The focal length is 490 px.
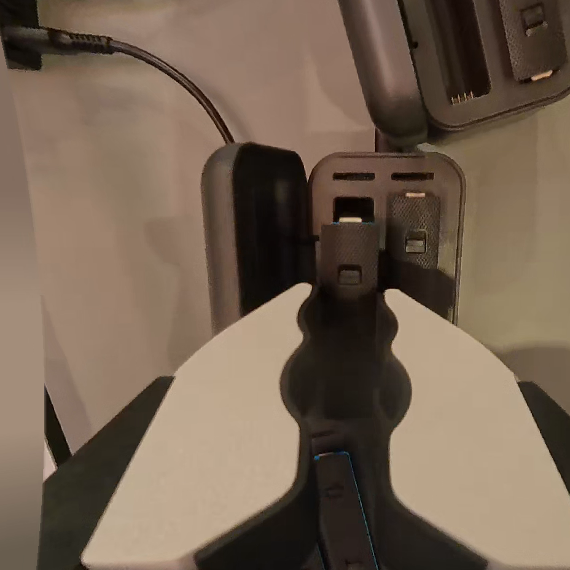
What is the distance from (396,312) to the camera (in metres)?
0.111

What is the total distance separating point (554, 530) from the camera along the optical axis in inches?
2.34

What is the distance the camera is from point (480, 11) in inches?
5.38

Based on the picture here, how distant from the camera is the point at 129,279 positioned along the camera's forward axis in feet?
0.746

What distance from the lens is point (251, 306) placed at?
0.133 meters

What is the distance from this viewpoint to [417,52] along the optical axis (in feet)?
0.468
